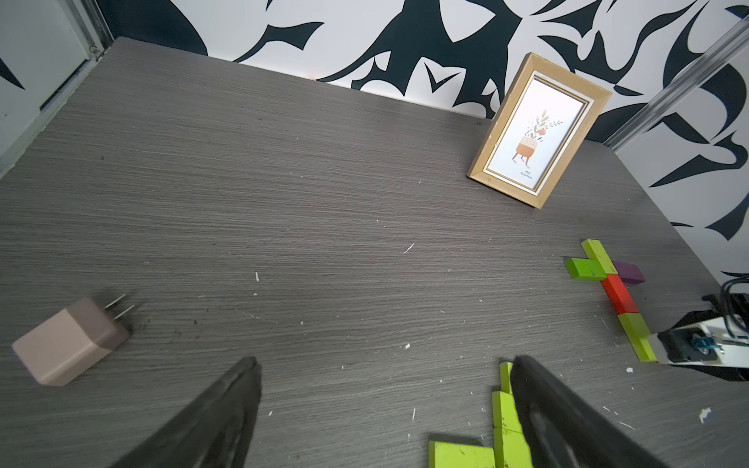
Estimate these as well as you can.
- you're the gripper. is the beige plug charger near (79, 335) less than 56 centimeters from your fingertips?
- yes
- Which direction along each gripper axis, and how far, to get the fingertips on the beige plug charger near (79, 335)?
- left by 22.4 centimeters / down by 6.8 centimeters / forward by 7.6 centimeters
